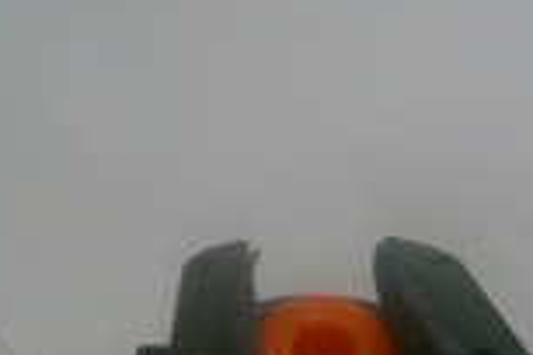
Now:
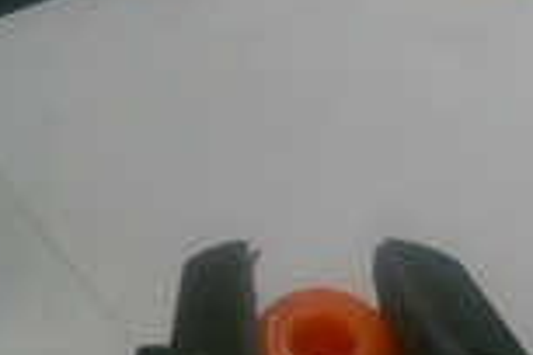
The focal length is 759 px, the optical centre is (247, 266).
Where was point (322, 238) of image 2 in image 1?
[232, 135]
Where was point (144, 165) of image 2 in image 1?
[3, 33]
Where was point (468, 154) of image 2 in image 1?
[429, 21]
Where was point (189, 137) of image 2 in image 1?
out of view
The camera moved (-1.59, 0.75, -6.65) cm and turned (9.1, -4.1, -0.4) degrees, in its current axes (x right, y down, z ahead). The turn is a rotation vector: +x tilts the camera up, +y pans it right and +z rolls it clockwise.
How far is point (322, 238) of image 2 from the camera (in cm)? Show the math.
In image 1: (232, 135)
Lens distortion: small
Corrected for the turn = (232, 135) rotated by (-9.1, 4.1, 0.4) degrees = (287, 257)
Parallax in x = 287 - 322 = -35 px
Pixels from centre = 287 - 247 = 40 px
Depth = (focal length * move right - pixels from centre * move ahead) / parallax = (759 * (-1.59) - 40 * (-6.65)) / (-35) = (-1206.81 - (-266)) / (-35) = -940.81 / (-35) = 26.9 cm
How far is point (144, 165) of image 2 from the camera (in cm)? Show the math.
In image 1: (3, 33)
Lens distortion: small
Corrected for the turn = (3, 33) rotated by (-9.1, 4.1, 0.4) degrees = (70, 162)
Parallax in x = 70 - 144 = -74 px
Pixels from centre = 70 - 247 = -177 px
Depth = (focal length * move right - pixels from centre * move ahead) / parallax = (759 * (-1.59) - (-177) * (-6.65)) / (-74) = (-1206.81 - 1177.05) / (-74) = -2383.86 / (-74) = 32.2 cm
